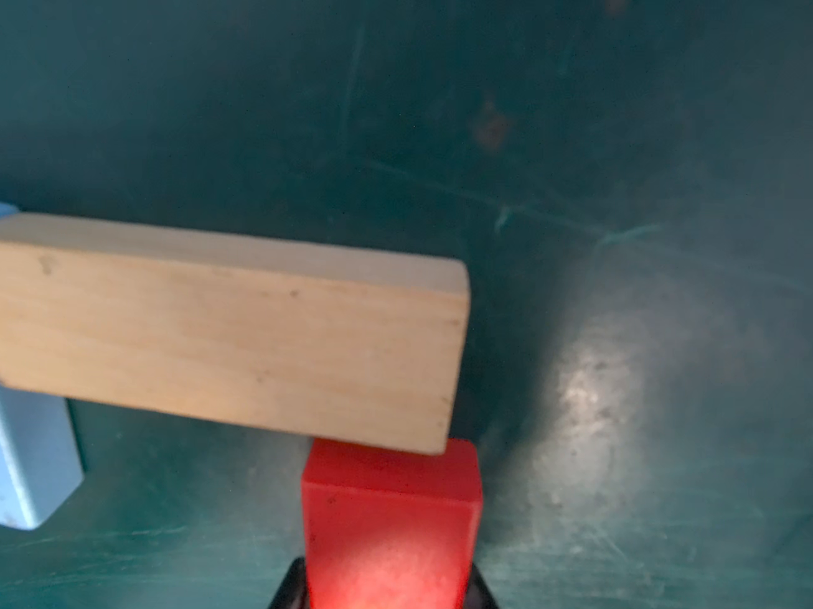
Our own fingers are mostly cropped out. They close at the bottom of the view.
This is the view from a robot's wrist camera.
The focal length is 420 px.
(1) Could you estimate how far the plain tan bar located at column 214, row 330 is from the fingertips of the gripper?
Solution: 3in
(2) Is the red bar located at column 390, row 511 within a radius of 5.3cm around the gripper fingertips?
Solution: yes
